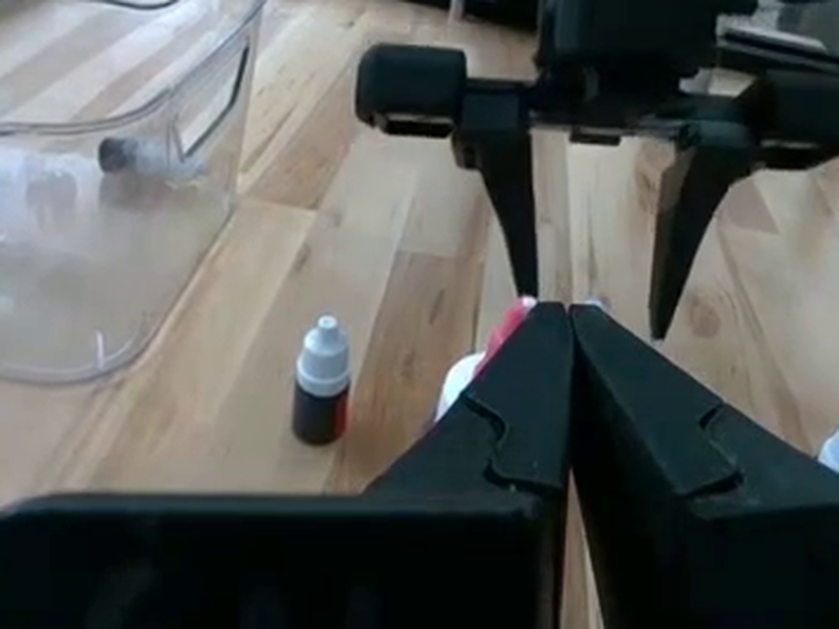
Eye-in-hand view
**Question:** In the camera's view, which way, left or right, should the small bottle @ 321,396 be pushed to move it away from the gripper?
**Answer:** left

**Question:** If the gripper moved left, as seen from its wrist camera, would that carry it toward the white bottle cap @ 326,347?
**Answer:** yes

